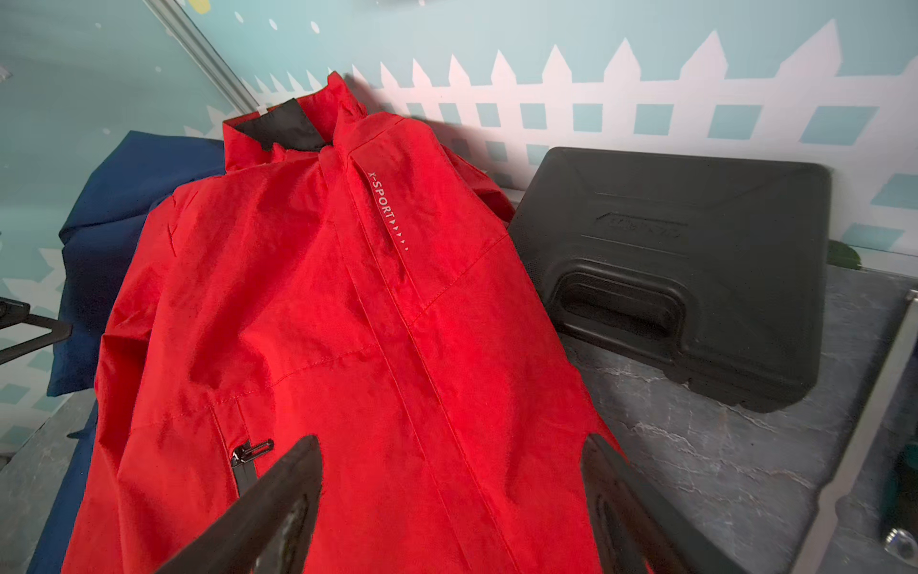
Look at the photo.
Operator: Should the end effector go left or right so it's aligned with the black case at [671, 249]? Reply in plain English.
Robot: Relative to the end effector, the black case falls on the right.
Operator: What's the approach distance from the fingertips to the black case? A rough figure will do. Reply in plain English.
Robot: To be level with the black case, the gripper must still advance 18 cm.
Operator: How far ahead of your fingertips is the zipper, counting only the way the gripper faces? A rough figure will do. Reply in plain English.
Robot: Only counting the approach direction, the zipper is forward of the fingertip plane by 11 cm.
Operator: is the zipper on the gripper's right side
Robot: No
